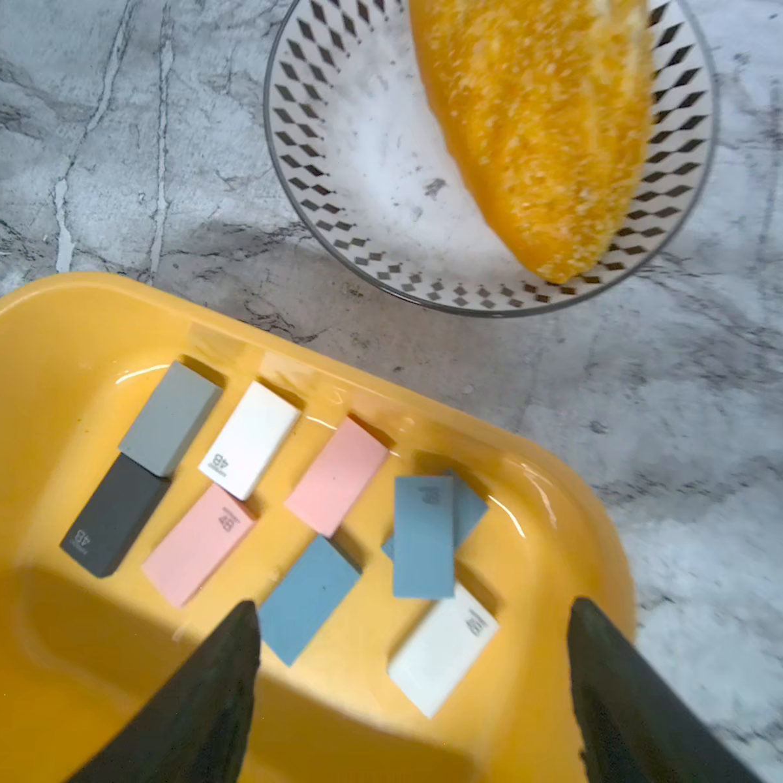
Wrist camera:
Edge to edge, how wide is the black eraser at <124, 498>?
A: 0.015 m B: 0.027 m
B: 0.027 m
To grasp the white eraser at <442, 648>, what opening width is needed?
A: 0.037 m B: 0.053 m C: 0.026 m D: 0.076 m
C: 0.026 m
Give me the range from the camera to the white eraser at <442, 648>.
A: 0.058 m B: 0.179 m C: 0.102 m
B: 0.179 m
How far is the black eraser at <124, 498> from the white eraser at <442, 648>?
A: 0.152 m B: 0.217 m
A: 0.152 m
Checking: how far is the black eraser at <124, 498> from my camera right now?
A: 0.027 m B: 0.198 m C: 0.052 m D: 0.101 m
B: 0.198 m
